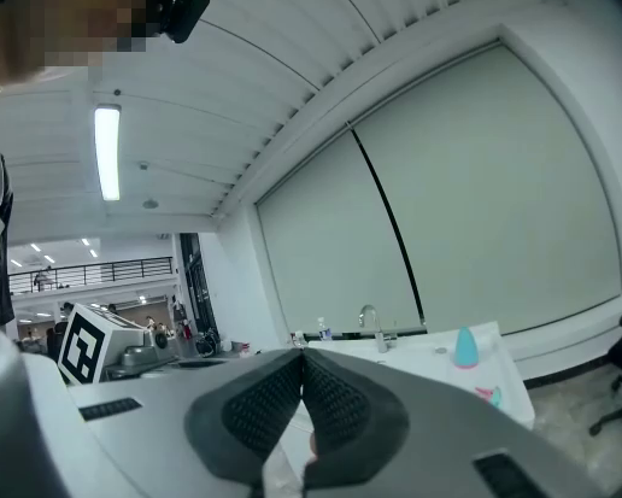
How far away from the viewer does pixel <136, 201> sit? Use feet. A rough figure will do. Answer in JSON.
Answer: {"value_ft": 7}
How much distance separates the camera from pixel <188, 177>? Use feet. A rough figure will do. Answer in JSON.
Answer: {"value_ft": 7}
How much distance separates the camera from pixel <142, 218>? Use feet. A rough figure will do. Answer in JSON.
Answer: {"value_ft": 8}
In the actual world, pixel <188, 177> is how far from pixel <136, 201>? Use feet. A rough figure will do. Answer in JSON.
Answer: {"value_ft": 3}
